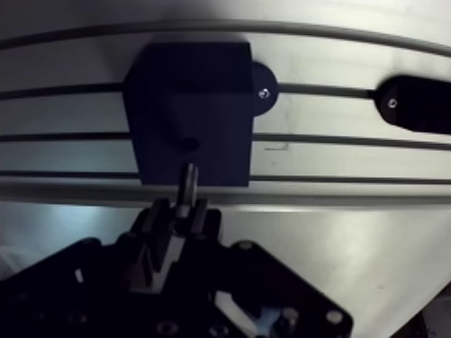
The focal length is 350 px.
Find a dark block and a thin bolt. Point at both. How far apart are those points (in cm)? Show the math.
Dark block: pixel (188, 98), depth: about 18.5 cm
Thin bolt: pixel (186, 184), depth: about 18.7 cm
Difference across the image: about 4.7 cm
Depth difference = 18.7 - 18.5 = 0.2 cm
Straight-line distance = sqrt(difference across the image^2 + depth difference^2) = sqrt(4.7^2 + 0.2^2) = 4.7 cm
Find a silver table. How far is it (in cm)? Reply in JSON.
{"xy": [350, 171], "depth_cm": 32.3}
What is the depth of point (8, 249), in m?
0.41
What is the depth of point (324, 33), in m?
0.23
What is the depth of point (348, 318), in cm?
9.1
